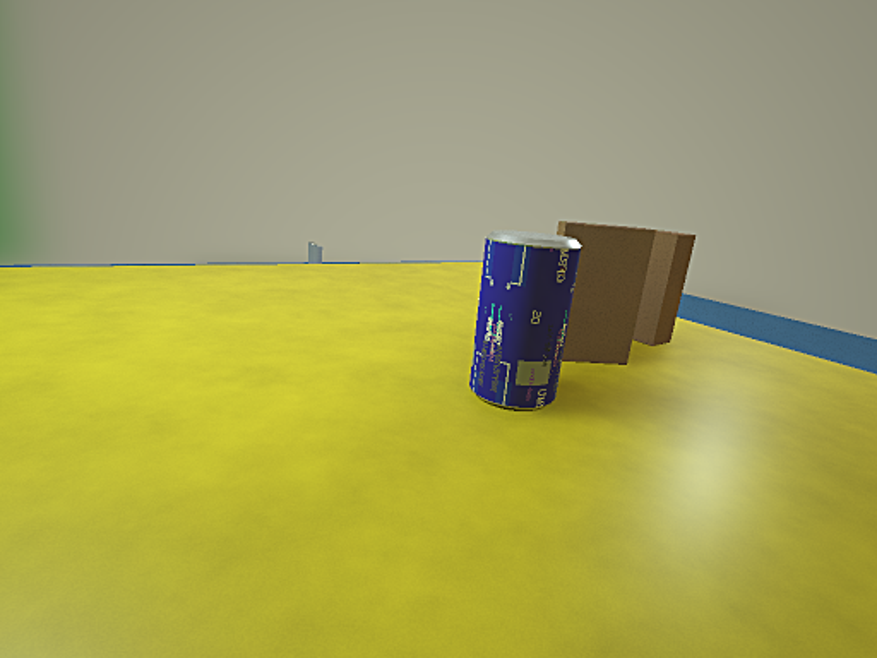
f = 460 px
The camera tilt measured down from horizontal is 17°.
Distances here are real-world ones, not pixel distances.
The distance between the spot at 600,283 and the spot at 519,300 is 6.0 inches.
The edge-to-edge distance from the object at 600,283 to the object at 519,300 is 2.4 inches.
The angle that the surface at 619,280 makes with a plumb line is 0°.
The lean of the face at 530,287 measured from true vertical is 0°.
